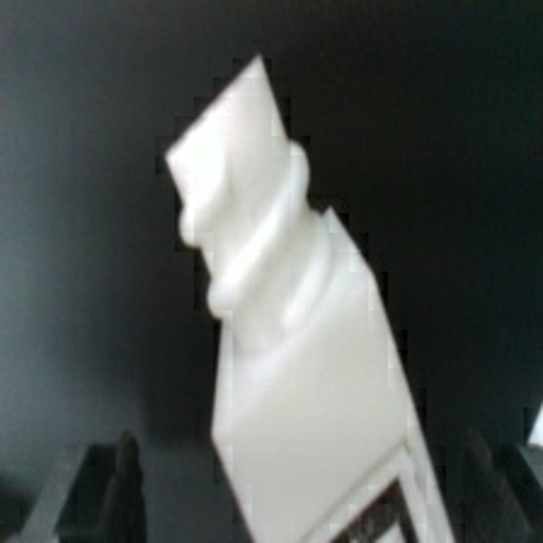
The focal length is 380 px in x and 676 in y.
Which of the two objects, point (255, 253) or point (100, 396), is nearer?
point (255, 253)

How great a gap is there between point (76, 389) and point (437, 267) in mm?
89

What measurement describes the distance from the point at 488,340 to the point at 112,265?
0.094 meters

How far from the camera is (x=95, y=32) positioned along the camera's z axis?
0.081m

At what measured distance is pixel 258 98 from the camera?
5.8cm

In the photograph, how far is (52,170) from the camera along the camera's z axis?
8.4 cm

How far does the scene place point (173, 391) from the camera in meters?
0.094

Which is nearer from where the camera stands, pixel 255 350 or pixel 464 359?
pixel 255 350

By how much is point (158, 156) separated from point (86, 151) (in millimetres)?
15

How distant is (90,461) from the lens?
73mm

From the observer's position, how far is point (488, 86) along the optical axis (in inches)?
3.51

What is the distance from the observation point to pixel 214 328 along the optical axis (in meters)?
0.092

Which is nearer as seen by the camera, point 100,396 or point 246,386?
point 246,386

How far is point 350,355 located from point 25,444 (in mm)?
80

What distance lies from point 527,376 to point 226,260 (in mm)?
86

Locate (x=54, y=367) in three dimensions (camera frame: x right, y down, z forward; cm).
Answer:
(-5.2, 1.3, 9.0)

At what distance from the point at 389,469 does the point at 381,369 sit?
0.011m

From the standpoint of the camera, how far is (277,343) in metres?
0.067

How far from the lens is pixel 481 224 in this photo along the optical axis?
3.71 inches

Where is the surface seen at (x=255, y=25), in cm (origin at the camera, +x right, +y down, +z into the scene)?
(-0.4, -2.9, 8.3)

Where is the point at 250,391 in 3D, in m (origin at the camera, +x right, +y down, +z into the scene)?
(-0.004, 0.012, 0.066)
